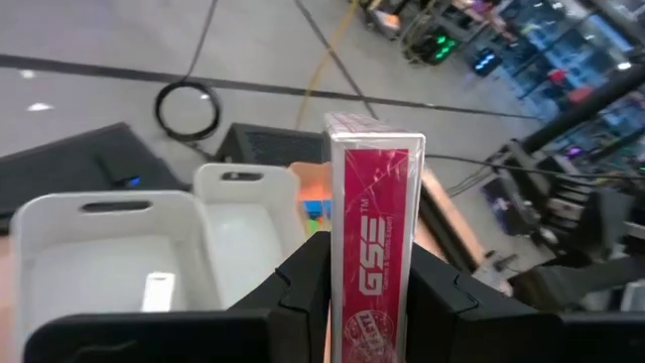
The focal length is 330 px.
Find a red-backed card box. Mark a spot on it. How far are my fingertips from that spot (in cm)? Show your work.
Where the fingertips would meet: pixel (355, 241), depth ≈ 11.0 cm
Red-backed card box: pixel (377, 150), depth ≈ 6.5 cm
Ahead = object depth - fingertip depth = 6.5 - 11.0 = -4.5 cm
Right of the fingertips ≈ 0.0 cm
Down from the fingertips ≈ -2.6 cm
Distance = sqrt(ahead^2 + right^2 + down^2) = sqrt((-4.5)^2 + 0.0^2 + (-2.6)^2) = 5.2 cm
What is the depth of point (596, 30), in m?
3.99
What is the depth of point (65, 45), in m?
1.45
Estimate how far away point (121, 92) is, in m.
1.49
